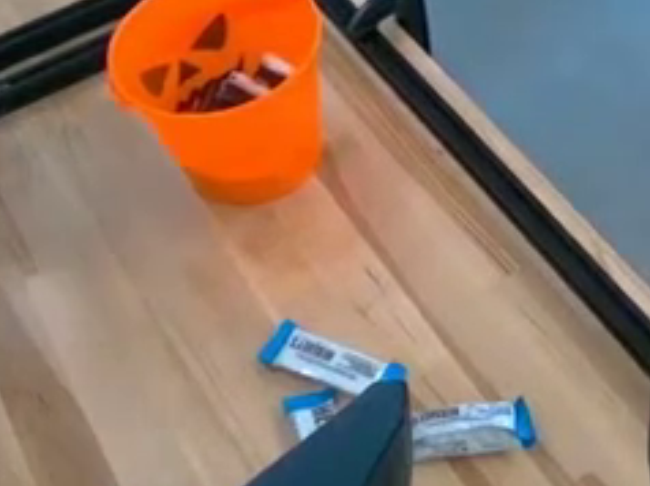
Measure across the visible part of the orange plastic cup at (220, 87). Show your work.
Real size ≈ 14.1 cm
Opposite edges: (110, 87), (318, 87)
Size in pixels = 318 − 110 = 208 px
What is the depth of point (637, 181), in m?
1.771
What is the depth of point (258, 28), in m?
0.676
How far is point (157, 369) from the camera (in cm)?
59.9
